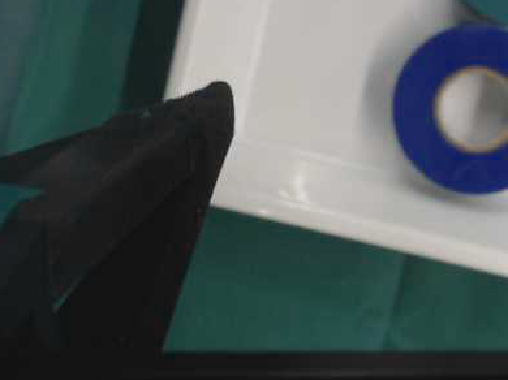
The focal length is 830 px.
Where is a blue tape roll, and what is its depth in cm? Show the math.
Position in the image: (463, 47)
Edges: (461, 192), (479, 25)
Size in pixels = √((479 - 461)² + (192 - 25)²) = 168 px
Actual size ≈ 7.4 cm
Distance from the camera = focal length × actual size / size in pixels = 830 × 7.4 / 168 = 36.6 cm
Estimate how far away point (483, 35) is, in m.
0.367
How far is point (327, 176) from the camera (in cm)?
38.5
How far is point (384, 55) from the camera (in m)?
0.386
